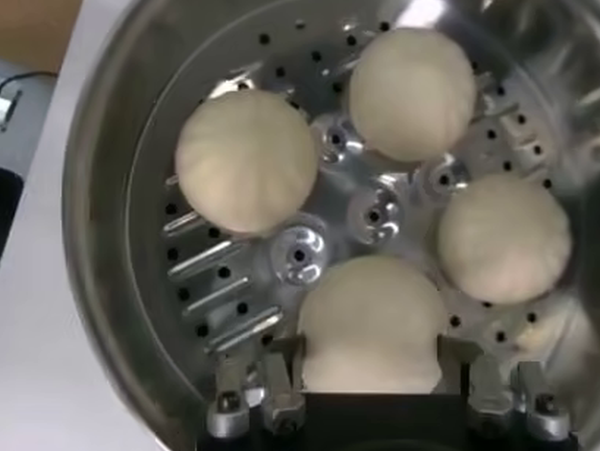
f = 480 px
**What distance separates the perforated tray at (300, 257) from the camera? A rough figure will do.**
That's 29 cm.

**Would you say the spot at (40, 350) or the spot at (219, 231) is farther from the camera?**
I think the spot at (40, 350).

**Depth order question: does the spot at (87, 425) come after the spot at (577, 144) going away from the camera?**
yes

